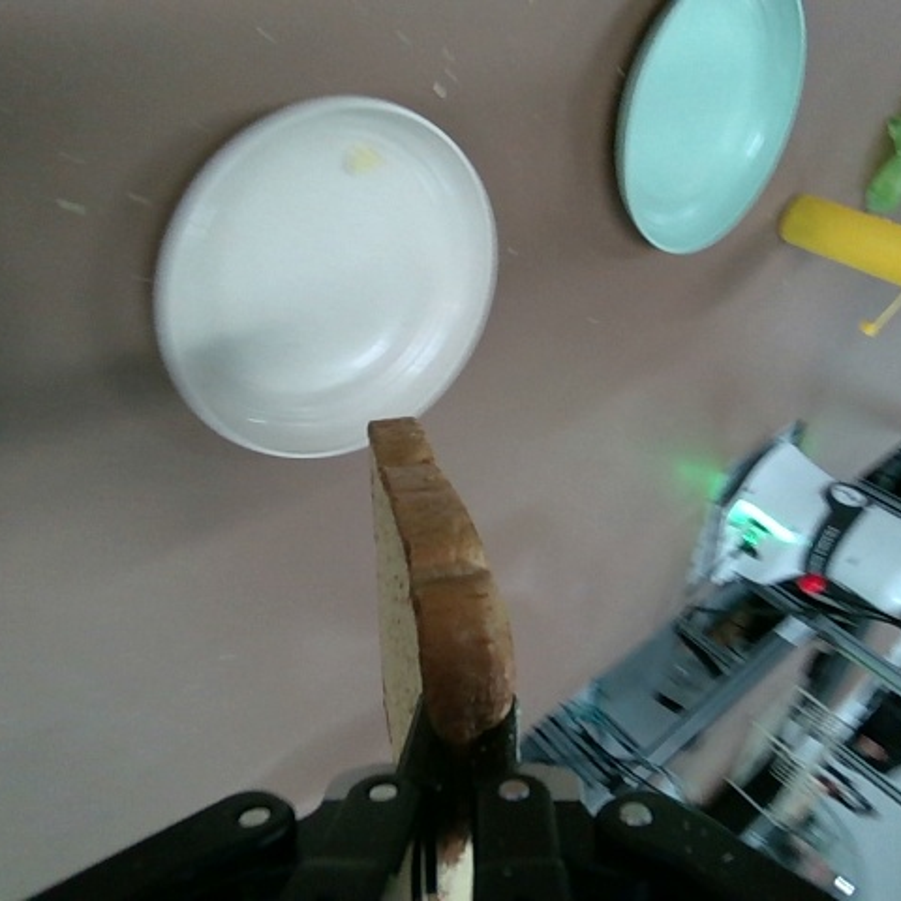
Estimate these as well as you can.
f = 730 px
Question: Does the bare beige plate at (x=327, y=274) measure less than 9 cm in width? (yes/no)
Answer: No

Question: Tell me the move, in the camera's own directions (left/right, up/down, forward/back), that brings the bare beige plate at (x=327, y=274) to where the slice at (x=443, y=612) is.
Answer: Right by 8.8 cm, down by 12.9 cm and back by 26.4 cm

